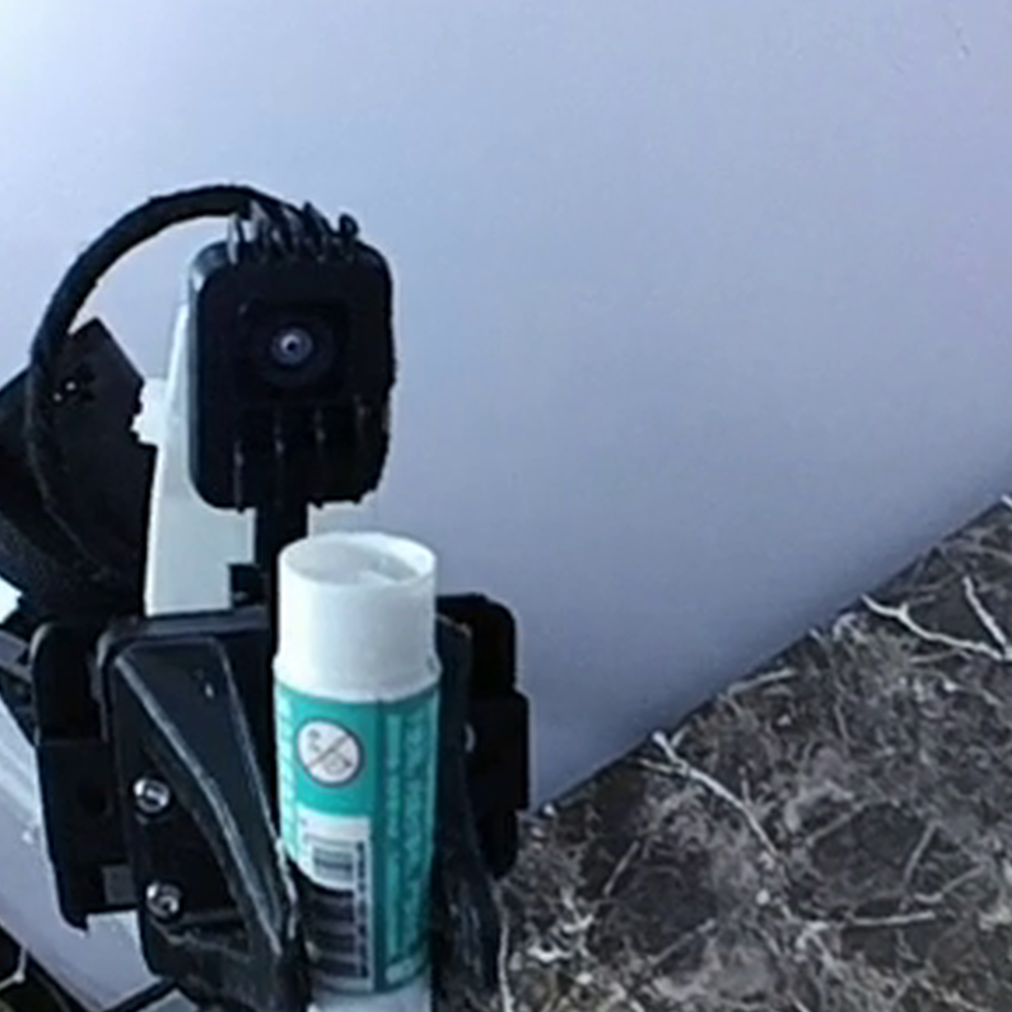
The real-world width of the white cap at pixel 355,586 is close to 2 cm.
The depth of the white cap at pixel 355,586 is 15 cm.
